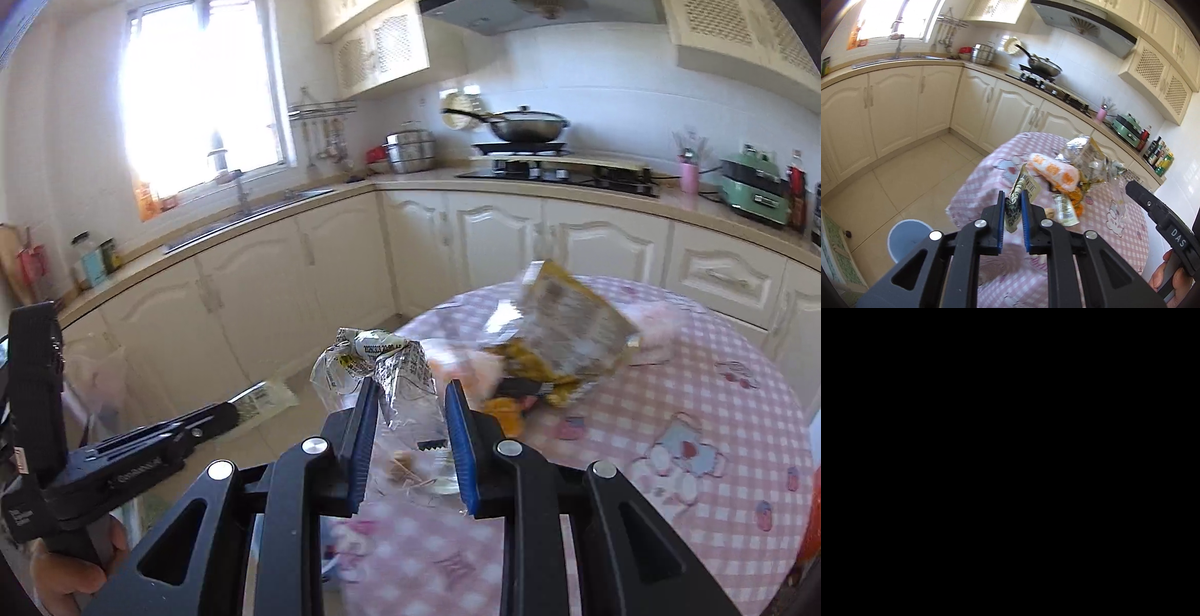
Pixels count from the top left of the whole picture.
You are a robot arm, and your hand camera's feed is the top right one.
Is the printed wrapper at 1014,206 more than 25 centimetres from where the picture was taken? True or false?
false
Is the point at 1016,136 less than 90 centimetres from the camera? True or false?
true
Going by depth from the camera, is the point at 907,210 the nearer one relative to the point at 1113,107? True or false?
true
